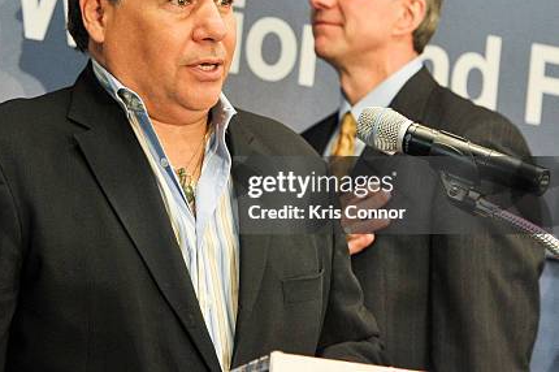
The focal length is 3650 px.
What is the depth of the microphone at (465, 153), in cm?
328.3
